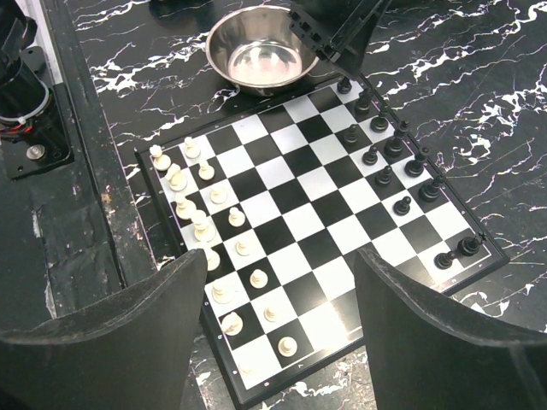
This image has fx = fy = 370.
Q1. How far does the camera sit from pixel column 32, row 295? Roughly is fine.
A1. approx. 35 centimeters

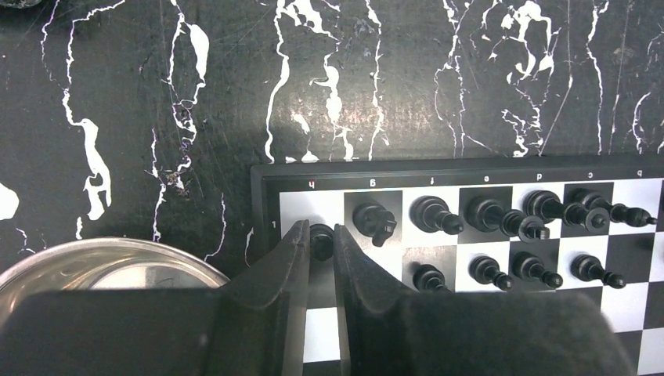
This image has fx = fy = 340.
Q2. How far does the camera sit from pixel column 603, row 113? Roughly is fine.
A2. approx. 20 centimeters

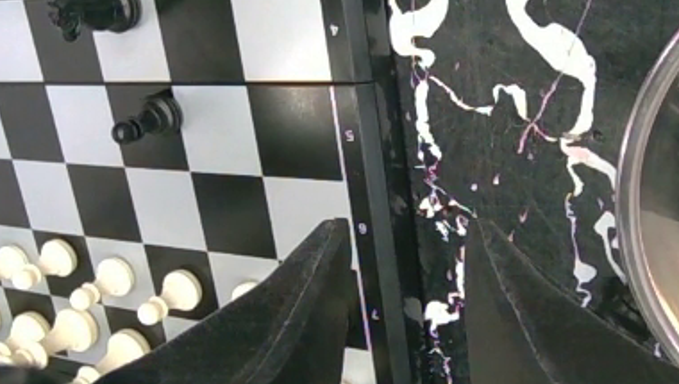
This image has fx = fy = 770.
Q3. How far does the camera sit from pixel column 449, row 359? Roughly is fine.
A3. approx. 28 centimeters

